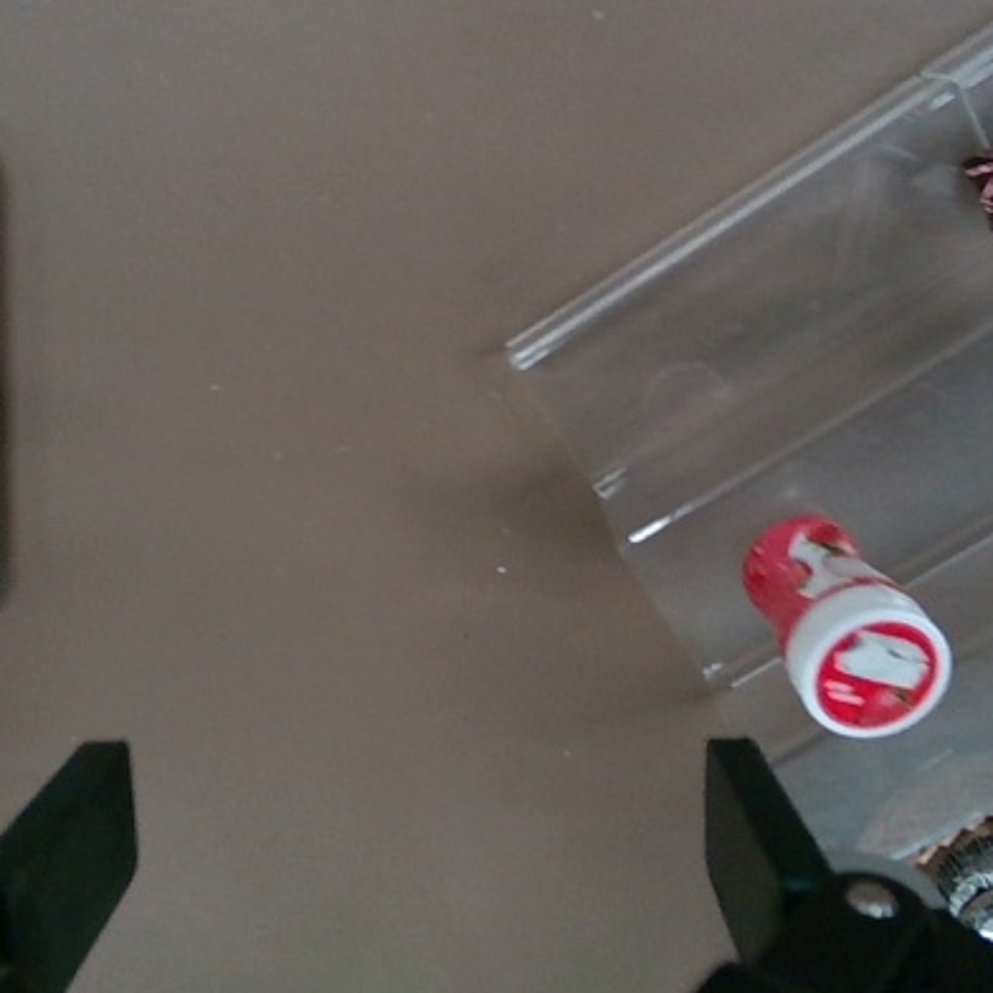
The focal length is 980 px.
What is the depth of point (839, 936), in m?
0.091
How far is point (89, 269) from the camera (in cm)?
46.0
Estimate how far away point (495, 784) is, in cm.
56.3
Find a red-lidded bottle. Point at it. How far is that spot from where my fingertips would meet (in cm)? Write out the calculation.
Where the fingertips would meet: at (424, 747), depth ≈ 15.5 cm
Red-lidded bottle: at (847, 626), depth ≈ 33.9 cm
Ahead = object depth - fingertip depth = 33.9 - 15.5 = 18.4 cm
Right of the fingertips ≈ 13.6 cm
Down from the fingertips ≈ 2.2 cm
Total distance = √(ahead² + right² + down²) = √(18.4² + 13.6² + 2.2²) = 23.0 cm
